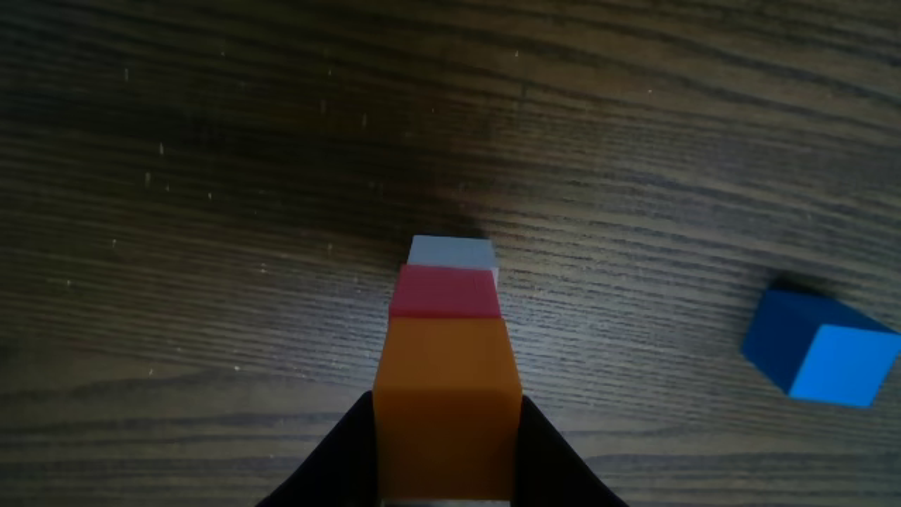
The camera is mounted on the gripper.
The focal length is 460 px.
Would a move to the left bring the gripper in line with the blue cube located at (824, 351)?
no
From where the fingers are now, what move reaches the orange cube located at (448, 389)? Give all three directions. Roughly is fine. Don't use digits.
zero centimetres to the right, two centimetres up, one centimetre back
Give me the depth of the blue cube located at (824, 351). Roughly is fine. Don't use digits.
thirteen centimetres
